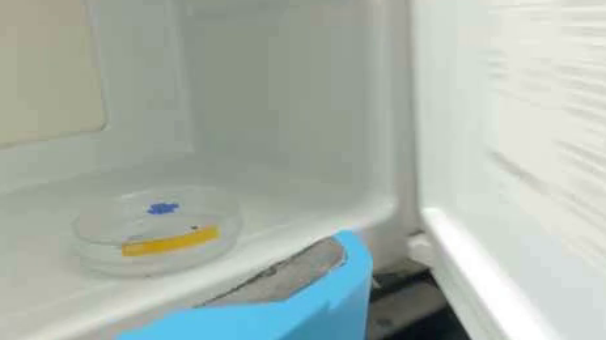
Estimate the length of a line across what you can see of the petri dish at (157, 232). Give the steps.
True span ≈ 10.6 cm
Edges: (77, 242), (240, 220)
Span in pixels = √((240 - 77)² + (242 - 220)²) = 164 px
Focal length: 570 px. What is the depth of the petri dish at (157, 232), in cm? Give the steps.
Depth = focal length · true span / span in pixels = 570 · 10.6 / 164 = 36.8 cm
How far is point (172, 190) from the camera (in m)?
0.457
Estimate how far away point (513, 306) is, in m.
0.213
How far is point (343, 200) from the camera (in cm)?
38.3
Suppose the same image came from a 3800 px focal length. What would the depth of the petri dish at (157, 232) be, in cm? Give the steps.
Depth = focal length · true span / span in pixels = 3800 · 10.6 / 164 = 245.6 cm
